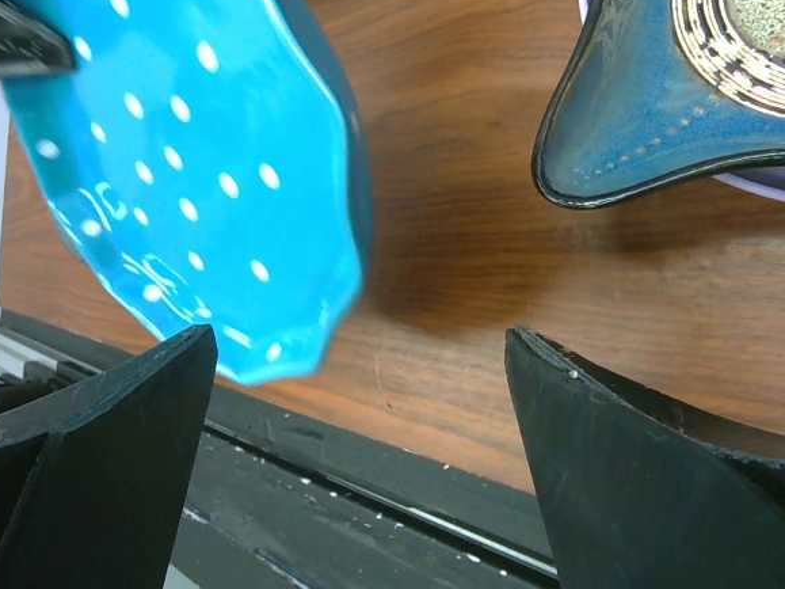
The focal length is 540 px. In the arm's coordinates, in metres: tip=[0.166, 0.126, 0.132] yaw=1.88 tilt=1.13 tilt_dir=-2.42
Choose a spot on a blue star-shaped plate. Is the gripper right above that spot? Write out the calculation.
Blue star-shaped plate: at (650, 116)
Spot straight below the gripper: (534, 330)
Gap right in the picture ≈ 0.061 m
Gap up in the picture ≈ 0.073 m
Picture right, in the arm's axes = (cos(yaw), sin(yaw)) = (cos(1.88), sin(1.88)) = (-0.304, 0.953)
Picture up, in the arm's axes = (-sin(yaw), cos(yaw)) = (-0.953, -0.304)
Move = gap right · picture right + gap up · picture up = 0.061 · (-0.304, 0.953) + 0.073 · (-0.953, -0.304) = (-0.088, 0.036) m
Goal = tip + move = (0.166, 0.126) + (-0.088, 0.036) = (0.078, 0.162) m
Distance to move = √((-0.088)² + 0.036²) = 0.095 m
Lined up (within 0.02 m)? 0.095 ≥ 0.02, so no
